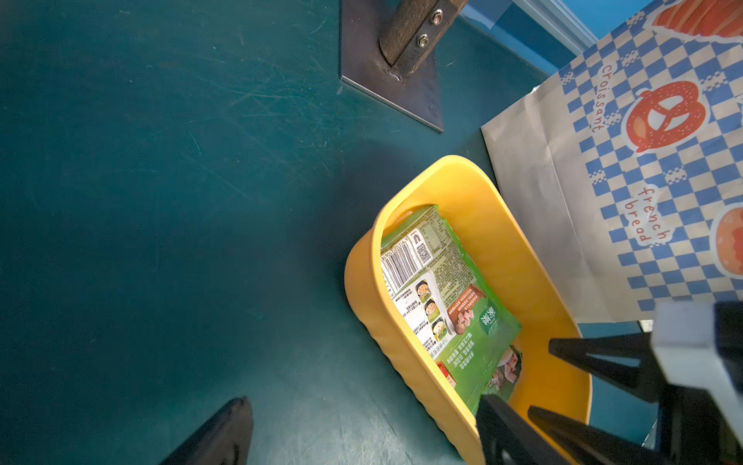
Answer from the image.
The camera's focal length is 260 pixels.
Q: how far up or down should you move the gripper, in its own frame, to line up on the metal base plate at pixel (x=414, y=95)?
(1) 100 millimeters down (2) 100 millimeters up
A: 2
Q: The yellow tray at pixel (x=455, y=186) — how far ahead of the fingertips along the approach axis?
(1) 330 millimeters (2) 155 millimeters
A: 2
Q: To get my fingers lined up with the metal base plate at pixel (x=414, y=95), which way and how far do I move sideways?
(1) 53 millimeters left (2) 53 millimeters right
A: 2
Q: Check: the packet at pixel (x=465, y=328) lies to the left of the end effector?
(1) Yes (2) No
A: 2
Q: you need to point at the yellow tray at pixel (x=455, y=186) - up or down in your camera picture?
(1) up (2) down
A: 1
Q: how far left or right do the fingers have to go to be in line with the yellow tray at pixel (x=455, y=186)
(1) 74 millimeters left (2) 74 millimeters right
A: 2
